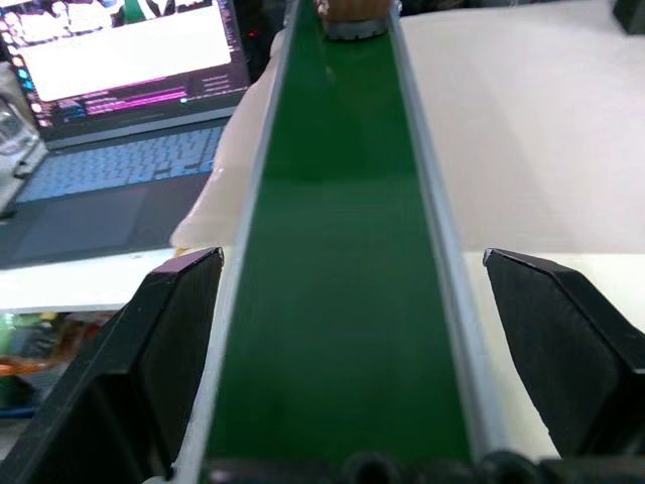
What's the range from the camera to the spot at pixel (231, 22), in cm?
44.5 centimeters.
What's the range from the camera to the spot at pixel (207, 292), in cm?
9.1 centimeters.
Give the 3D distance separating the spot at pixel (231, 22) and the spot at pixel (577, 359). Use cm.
48.5 centimeters.
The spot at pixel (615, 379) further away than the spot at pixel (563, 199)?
No.
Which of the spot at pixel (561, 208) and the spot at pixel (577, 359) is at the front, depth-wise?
The spot at pixel (577, 359).
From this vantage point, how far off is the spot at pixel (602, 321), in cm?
6.6 centimeters.
